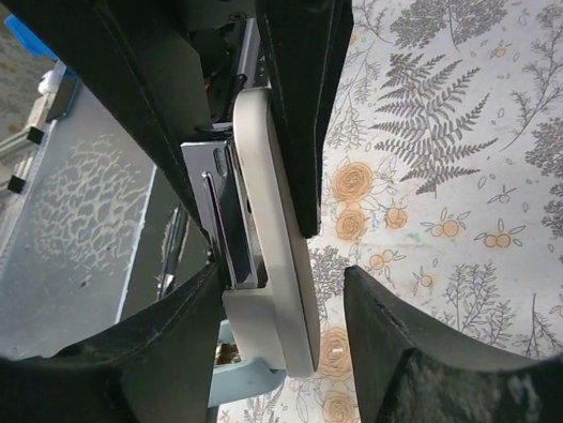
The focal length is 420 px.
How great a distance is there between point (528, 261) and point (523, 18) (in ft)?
0.683

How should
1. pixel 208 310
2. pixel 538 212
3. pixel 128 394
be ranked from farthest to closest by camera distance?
pixel 538 212 > pixel 208 310 > pixel 128 394

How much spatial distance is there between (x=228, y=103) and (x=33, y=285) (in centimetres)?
39.6

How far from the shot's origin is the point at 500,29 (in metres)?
0.353

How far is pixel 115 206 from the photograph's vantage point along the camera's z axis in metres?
0.571

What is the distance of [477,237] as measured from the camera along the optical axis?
0.295 metres

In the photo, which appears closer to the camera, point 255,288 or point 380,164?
point 255,288

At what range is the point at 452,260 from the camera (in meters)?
0.299

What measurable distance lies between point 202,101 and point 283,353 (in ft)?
0.296

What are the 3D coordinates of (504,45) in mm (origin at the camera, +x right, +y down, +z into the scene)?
(184, -136, 344)

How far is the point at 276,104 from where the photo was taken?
0.109m

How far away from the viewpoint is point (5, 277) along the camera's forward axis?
671mm

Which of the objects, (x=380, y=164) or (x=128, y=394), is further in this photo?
(x=380, y=164)

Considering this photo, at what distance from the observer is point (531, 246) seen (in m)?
0.273

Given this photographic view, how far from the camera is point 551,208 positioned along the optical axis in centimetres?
27.6

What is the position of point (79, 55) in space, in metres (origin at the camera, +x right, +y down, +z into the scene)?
(-0.047, -0.036, 0.098)

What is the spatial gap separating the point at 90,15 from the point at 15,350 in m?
0.626

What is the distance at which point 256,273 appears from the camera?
0.431ft

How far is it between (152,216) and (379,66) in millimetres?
310

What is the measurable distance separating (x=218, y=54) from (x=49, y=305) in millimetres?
404

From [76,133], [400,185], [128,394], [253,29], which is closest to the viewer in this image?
[128,394]

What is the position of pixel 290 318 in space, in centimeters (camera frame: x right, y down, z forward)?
(0.3, 3.3, 12.9)
